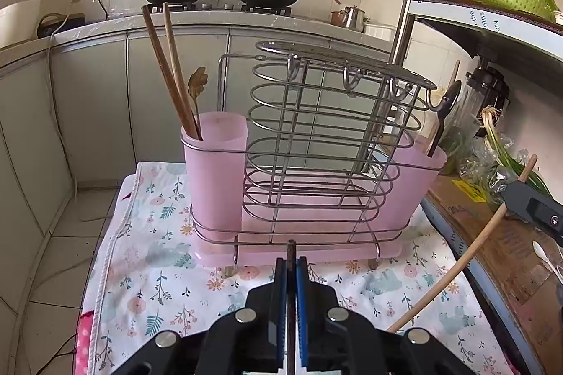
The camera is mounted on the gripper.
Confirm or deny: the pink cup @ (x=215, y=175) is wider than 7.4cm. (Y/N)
N.
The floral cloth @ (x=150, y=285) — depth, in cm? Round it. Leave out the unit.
26
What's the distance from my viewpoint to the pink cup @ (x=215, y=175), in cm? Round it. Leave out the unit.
22
